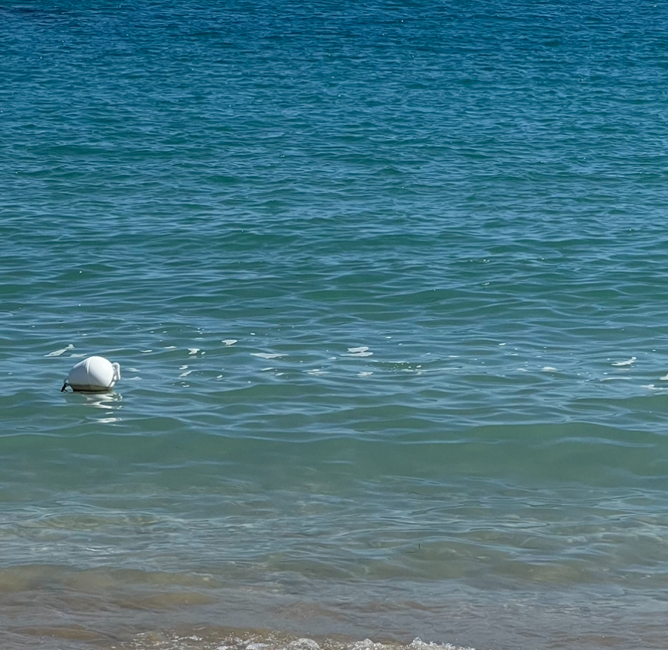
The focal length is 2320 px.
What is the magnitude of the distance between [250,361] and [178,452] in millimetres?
3988

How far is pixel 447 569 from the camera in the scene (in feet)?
47.9

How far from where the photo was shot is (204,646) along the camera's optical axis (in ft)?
42.1

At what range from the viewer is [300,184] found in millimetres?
37276

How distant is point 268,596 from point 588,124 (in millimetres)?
34280

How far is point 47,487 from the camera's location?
1715 cm

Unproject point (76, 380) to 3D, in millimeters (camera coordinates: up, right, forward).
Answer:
(-475, -2207, 19854)

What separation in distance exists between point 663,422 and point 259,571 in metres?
5.74

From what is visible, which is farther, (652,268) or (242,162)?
(242,162)

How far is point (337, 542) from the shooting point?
50.2 ft

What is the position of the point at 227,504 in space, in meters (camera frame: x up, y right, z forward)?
(-1.29, -0.76, 16.59)

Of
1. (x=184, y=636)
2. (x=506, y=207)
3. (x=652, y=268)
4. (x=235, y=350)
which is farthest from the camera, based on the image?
(x=506, y=207)

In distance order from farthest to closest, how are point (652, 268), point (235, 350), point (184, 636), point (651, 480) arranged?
point (652, 268)
point (235, 350)
point (651, 480)
point (184, 636)

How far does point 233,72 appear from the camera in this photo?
58.5 m

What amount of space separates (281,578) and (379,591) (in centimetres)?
66

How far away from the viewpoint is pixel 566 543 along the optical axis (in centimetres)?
1527

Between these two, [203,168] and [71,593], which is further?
[203,168]

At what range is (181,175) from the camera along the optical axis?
3851cm

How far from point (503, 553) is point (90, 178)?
24.0 metres

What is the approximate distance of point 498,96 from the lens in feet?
177

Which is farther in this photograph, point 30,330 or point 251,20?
point 251,20

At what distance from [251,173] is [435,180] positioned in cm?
314

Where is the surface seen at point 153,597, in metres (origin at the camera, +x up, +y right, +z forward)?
(-1.64, -1.08, 13.87)
